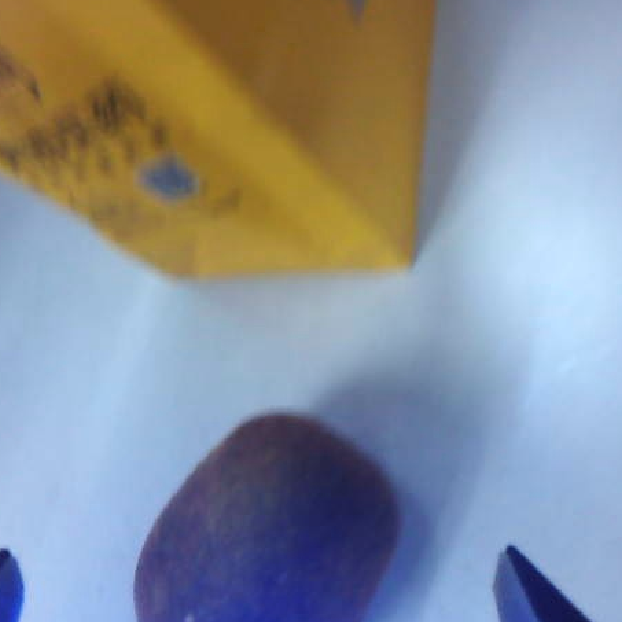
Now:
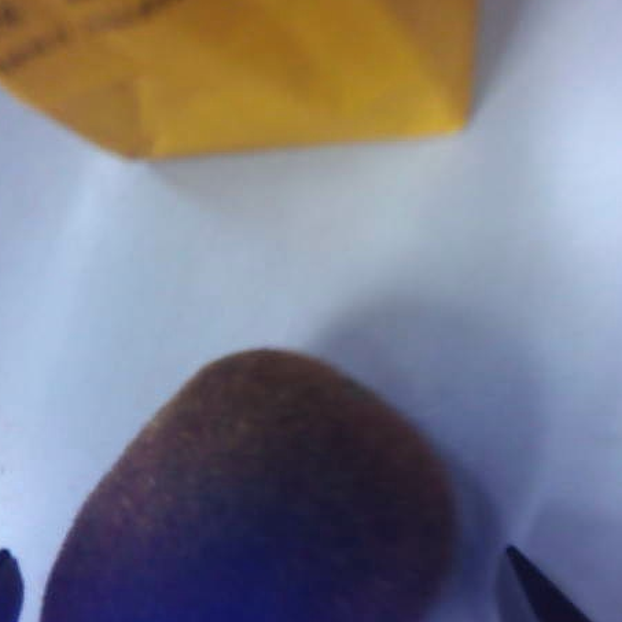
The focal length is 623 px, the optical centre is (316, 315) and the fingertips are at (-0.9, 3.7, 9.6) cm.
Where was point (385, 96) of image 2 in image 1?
[357, 251]
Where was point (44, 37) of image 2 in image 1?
[149, 223]
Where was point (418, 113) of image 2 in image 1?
[378, 260]
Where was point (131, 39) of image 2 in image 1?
[201, 225]
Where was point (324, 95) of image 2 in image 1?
[318, 251]
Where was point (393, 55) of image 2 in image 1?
[361, 231]
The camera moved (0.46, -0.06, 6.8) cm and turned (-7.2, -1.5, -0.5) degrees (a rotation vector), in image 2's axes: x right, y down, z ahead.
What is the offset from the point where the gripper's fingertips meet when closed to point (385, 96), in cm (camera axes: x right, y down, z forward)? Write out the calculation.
Same point in image 1: (357, 251)
Lens distortion: small
With the camera's turn undone = (357, 251) rotated by (7.2, 1.5, 0.5) degrees = (375, 171)
Disparity in y = 171 - 96 = 75 px
Pixels from centre = 171 - 315 = -144 px
Depth = (focal length * move down - pixels from centre * move ahead) / disparity = (623 * (-0.06) - (-144) * 6.8) / 75 = (-37.38 - (-979.2)) / 75 = 941.82 / 75 = 12.6 cm
Right of the camera = (x - centre x) * depth / focal length = (385 - 316) * 12.6 / 623 = 1.4 cm
Down from the camera = (y - centre y) * depth / focal length = (96 - 315) * 12.6 / 623 = -4.4 cm
Offset = (right, down, depth) - fingertips = (1.4, -4.4, 12.6) - (-0.9, 3.7, 9.6) = (2.3, -8.1, 3.0) cm
Is that point where the fingertips would close? no
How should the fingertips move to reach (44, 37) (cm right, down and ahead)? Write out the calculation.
Same point in image 1: (149, 223)
Lens distortion: small
With the camera's turn undone = (149, 223) rotated by (7.2, 1.5, 0.5) degrees = (163, 141)
Disparity in x = 163 - 44 = 119 px
Pixels from centre = 163 - 316 = -153 px
Depth = (focal length * move right - pixels from centre * move ahead) / disparity = (623 * 0.46 - (-153) * 6.8) / 119 = (286.58 - (-1040.4)) / 119 = 1326.98 / 119 = 11.2 cm
Right of the camera = (x - centre x) * depth / focal length = (44 - 316) * 11.2 / 623 = -4.9 cm
Down from the camera = (y - centre y) * depth / focal length = (37 - 315) * 11.2 / 623 = -5.0 cm
Offset = (right, down, depth) - fingertips = (-4.9, -5.0, 11.2) - (-0.9, 3.7, 9.6) = (-4.0, -8.7, 1.6) cm
Is that point where the fingertips would close? no
